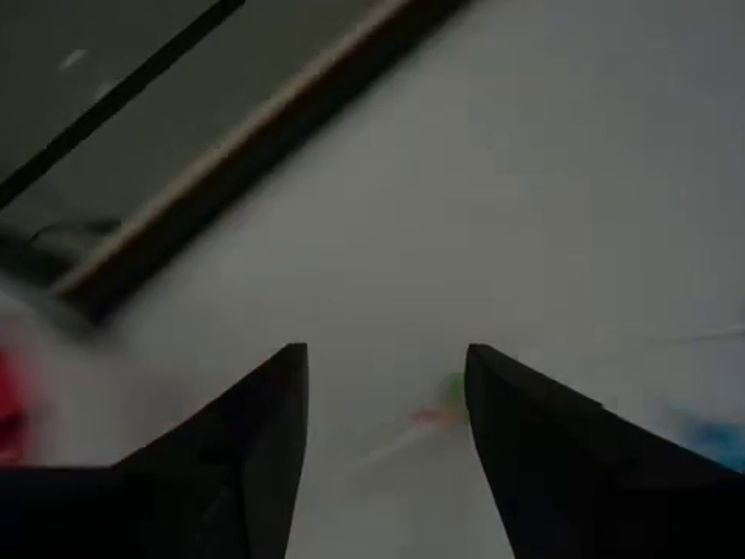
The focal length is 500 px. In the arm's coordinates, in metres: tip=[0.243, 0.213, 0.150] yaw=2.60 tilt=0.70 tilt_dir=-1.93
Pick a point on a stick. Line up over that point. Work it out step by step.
Stick: pixel (446, 406)
Spot straight below the gripper: (418, 422)
Offset right in the picture ~ 0.014 m
Offset up in the picture ~ 0.007 m
Picture right, in the arm's axes = (cos(yaw), sin(yaw)) = (cos(2.60), sin(2.60)) = (-0.857, 0.516)
Picture up, in the arm's axes = (-sin(yaw), cos(yaw)) = (-0.516, -0.857)
Move = offset right * picture right + offset up * picture up = 0.014 * (-0.857, 0.516) + 0.007 * (-0.516, -0.857) = (-0.016, 0.001) m
Goal = tip + move = (0.243, 0.213) + (-0.016, 0.001) = (0.227, 0.214) m
Length of the move = sqrt((-0.016)**2 + 0.001**2) = 0.016 m
Lined up to begin with (within 0.02 m)? 0.016 < 0.02, so yes
